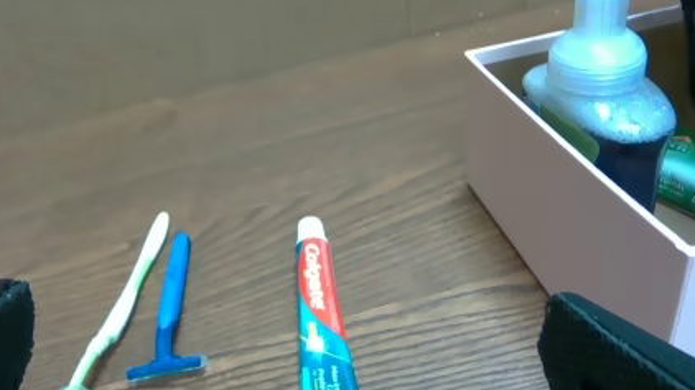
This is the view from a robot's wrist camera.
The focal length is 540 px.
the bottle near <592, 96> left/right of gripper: right
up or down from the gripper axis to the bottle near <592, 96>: down
